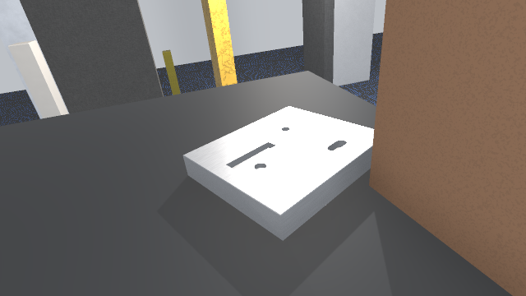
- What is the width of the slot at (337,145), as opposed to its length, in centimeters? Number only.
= 1
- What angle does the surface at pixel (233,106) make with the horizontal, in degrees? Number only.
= 0
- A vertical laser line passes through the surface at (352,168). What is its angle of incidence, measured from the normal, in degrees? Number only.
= 90
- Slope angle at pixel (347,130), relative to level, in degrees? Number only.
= 0
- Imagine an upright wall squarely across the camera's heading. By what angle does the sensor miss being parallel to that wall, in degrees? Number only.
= 29
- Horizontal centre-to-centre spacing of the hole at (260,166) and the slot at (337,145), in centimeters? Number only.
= 7
